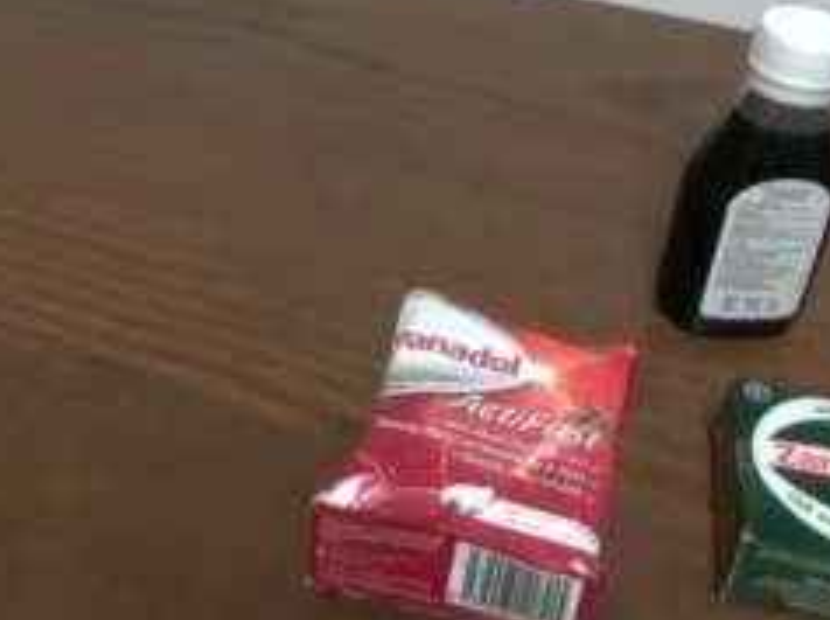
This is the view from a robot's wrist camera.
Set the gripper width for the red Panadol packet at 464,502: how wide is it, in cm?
6.1
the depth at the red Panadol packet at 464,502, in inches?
10.5
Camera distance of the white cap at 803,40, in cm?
33.5
